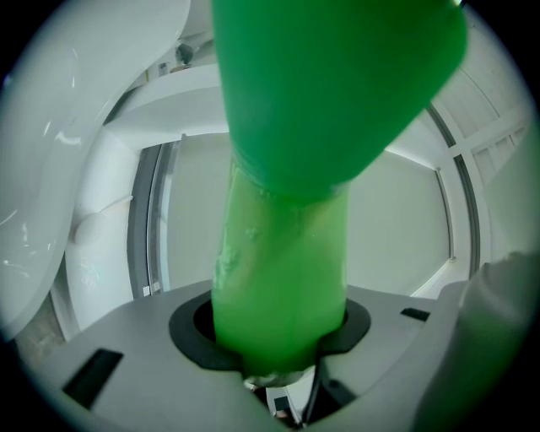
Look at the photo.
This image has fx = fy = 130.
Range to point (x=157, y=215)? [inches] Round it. 15 in
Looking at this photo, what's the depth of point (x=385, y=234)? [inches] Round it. 13 in
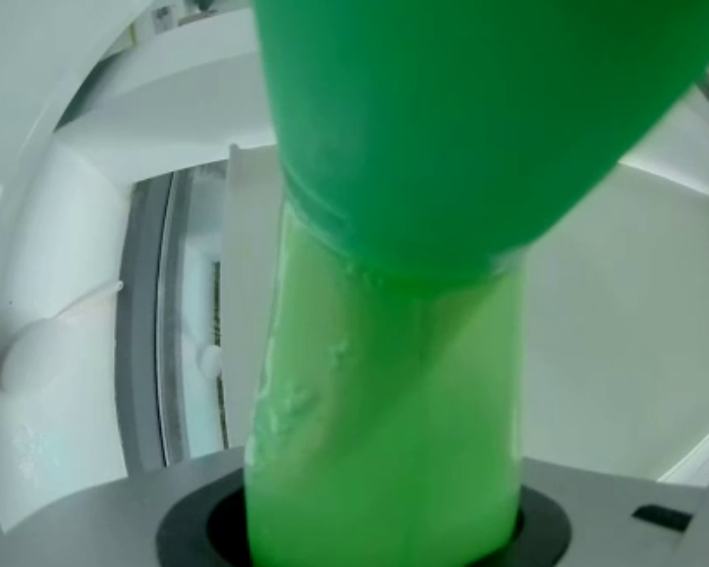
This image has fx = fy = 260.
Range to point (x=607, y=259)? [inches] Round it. 12 in
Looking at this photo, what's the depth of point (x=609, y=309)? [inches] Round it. 11 in
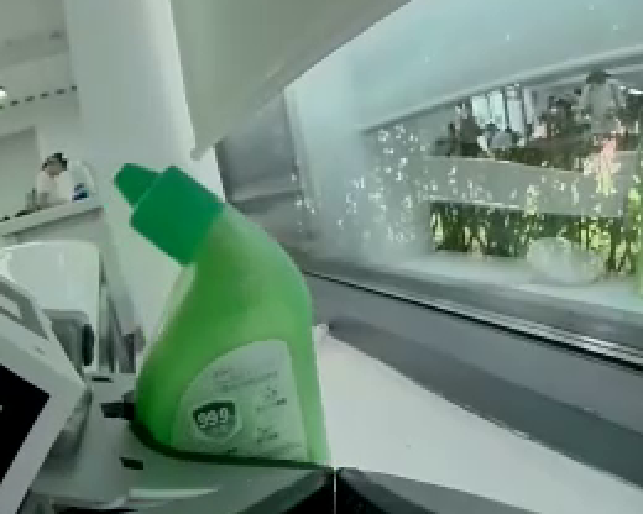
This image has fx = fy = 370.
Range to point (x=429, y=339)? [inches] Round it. 15 in
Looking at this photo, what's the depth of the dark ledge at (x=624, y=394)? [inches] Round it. 8 in
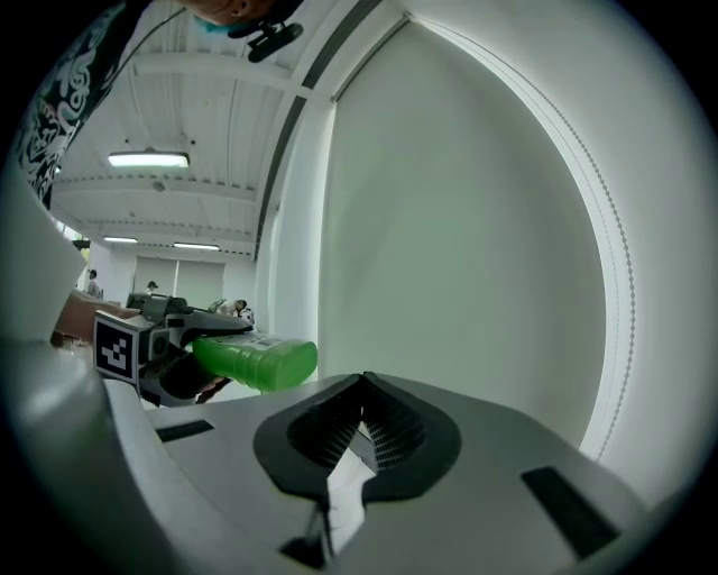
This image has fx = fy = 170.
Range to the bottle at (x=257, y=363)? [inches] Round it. 5 in
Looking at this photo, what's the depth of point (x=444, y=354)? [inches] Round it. 8 in
